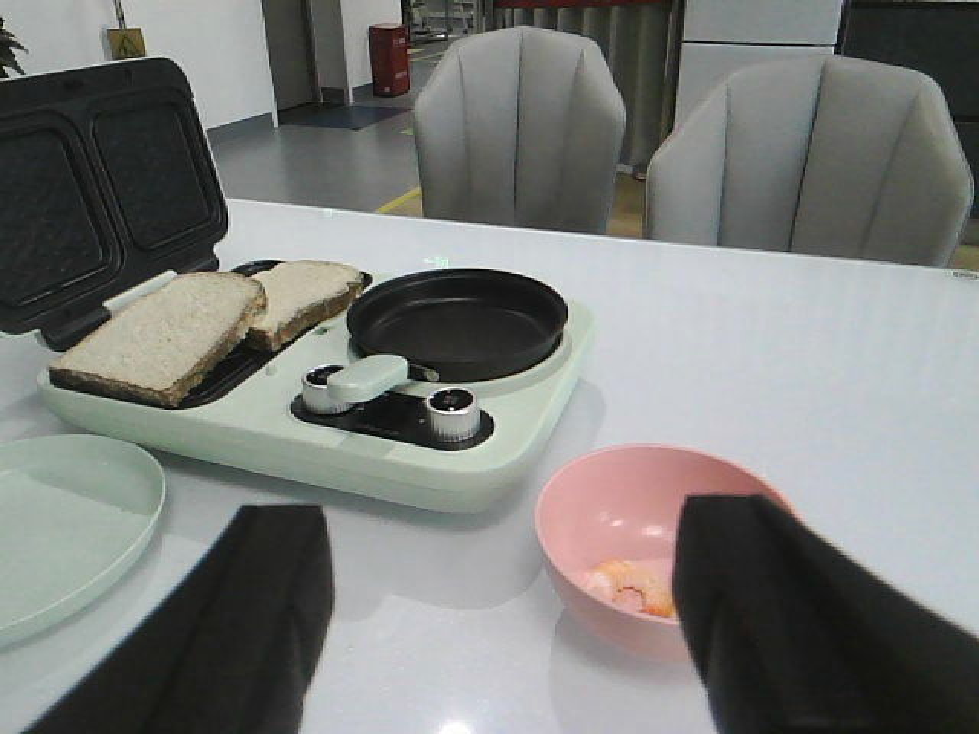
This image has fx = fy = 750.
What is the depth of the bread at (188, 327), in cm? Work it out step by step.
Actual size ~ 13.4 cm
Endpoints: (100, 393), (254, 280)
Size in the image = sqrt((254 - 100)**2 + (393 - 280)**2) = 191 px
Distance from the camera = focal length * actual size / size in the image = 750 * 13.4 / 191 = 52.6 cm
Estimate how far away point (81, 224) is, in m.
0.569
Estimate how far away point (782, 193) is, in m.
1.286
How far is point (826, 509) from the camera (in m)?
0.474
